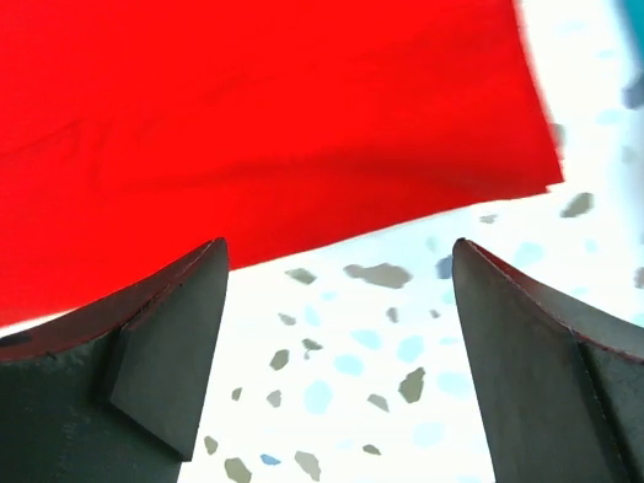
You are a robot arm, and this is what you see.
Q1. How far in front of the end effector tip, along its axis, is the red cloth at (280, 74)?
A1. About 3.8 inches, forward only.

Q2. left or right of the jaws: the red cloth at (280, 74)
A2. Going by the photo, left.

